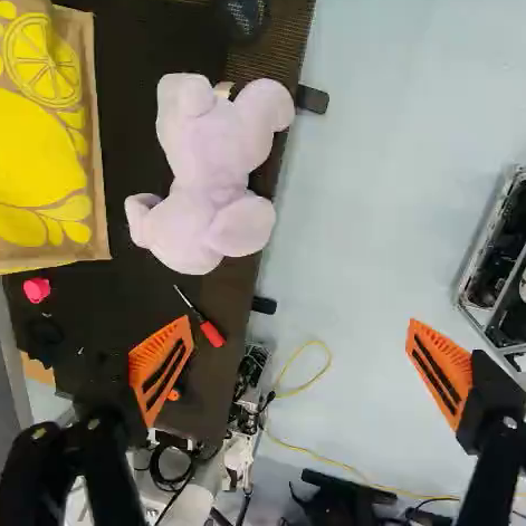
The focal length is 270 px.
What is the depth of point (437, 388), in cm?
14.1
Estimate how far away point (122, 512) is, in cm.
7.7
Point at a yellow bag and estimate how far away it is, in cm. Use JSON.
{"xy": [17, 177], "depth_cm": 40.7}
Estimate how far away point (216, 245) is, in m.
0.35
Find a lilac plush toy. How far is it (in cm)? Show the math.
Location: (216, 140)
Opposite edges: (188, 273), (221, 97)
Size in pixels = sqrt((221 - 188)^2 + (273 - 97)^2) = 179 px
Real size: about 23.2 cm
Depth = focal length * real size / size in pixels = 270 * 23.2 / 179 = 35.0 cm
